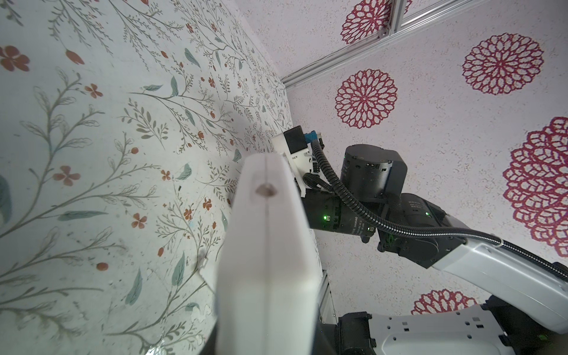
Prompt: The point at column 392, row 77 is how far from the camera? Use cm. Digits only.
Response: 70.2

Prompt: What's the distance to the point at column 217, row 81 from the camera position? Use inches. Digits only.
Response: 14.3

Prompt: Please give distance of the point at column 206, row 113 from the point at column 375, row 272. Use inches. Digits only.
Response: 28.9

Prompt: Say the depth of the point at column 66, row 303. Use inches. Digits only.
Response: 5.2

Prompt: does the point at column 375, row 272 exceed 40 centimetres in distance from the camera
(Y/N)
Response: Y

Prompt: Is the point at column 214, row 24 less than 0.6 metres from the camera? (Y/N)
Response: Y

